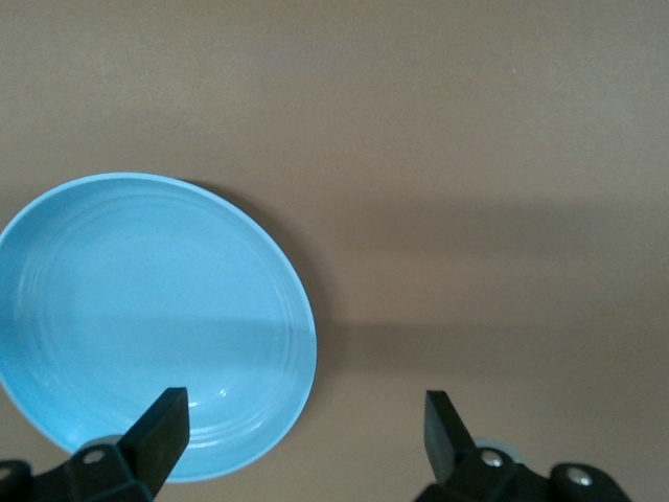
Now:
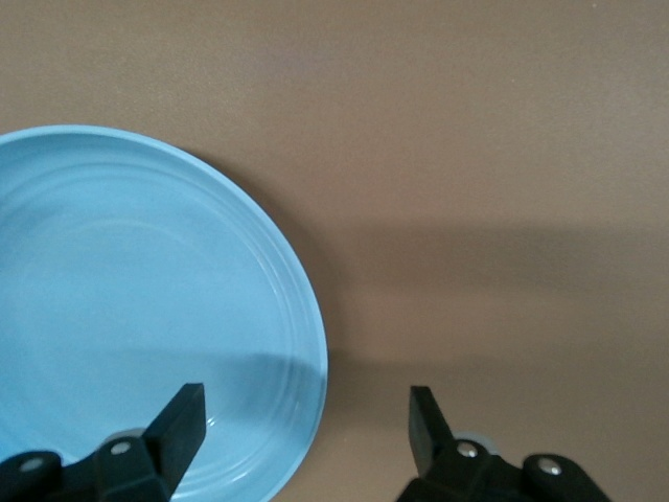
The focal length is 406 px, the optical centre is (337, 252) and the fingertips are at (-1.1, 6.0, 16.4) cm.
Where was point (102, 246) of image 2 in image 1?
[133, 259]
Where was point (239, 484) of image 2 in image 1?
[256, 432]
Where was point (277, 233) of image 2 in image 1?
[266, 236]
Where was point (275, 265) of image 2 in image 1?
[268, 258]
